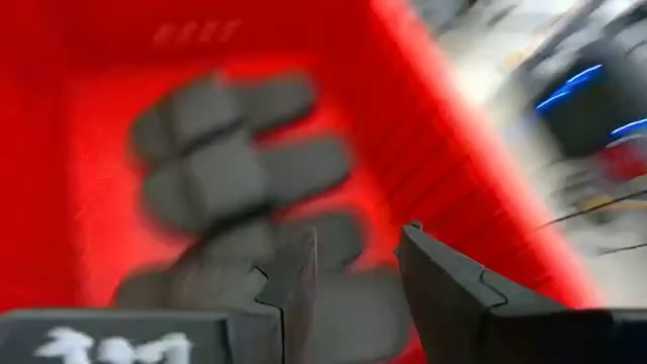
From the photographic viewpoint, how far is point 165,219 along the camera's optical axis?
38.9 cm

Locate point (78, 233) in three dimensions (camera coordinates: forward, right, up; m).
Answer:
(0.377, -0.289, -0.058)

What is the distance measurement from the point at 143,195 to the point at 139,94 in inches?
7.25

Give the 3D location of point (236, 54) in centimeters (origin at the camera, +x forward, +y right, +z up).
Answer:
(52.9, -14.4, 21.1)

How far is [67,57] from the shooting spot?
433 mm

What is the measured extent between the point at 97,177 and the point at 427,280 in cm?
46.0

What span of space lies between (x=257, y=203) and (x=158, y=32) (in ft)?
0.951

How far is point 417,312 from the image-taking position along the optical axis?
86 millimetres

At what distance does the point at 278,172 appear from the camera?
0.453m

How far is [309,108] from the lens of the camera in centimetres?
53.0

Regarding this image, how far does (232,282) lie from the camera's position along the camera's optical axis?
13.79 inches

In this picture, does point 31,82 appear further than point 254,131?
No

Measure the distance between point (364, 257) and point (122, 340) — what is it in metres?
0.415

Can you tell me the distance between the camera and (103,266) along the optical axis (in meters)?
0.370

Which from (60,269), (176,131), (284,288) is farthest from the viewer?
(176,131)

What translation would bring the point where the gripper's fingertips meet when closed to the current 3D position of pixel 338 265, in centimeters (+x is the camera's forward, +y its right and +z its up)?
(29.5, 0.6, -8.3)

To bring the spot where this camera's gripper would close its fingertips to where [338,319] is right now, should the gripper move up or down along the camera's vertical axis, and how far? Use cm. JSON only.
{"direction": "down", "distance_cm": 13.2}

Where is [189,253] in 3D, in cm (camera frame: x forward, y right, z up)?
(38.5, -16.0, -8.3)

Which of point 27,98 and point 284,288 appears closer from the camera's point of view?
point 284,288

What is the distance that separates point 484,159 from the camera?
12.16 inches

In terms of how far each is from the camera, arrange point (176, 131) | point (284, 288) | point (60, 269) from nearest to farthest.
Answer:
1. point (284, 288)
2. point (60, 269)
3. point (176, 131)

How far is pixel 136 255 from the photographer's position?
385 mm

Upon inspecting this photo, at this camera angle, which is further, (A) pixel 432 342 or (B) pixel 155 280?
(B) pixel 155 280

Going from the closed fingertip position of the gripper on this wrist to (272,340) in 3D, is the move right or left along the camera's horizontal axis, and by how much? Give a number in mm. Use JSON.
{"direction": "left", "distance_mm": 19}

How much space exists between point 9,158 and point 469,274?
1.272 ft

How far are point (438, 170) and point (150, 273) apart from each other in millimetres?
340

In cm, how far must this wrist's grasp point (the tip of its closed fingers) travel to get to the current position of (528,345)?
6.5
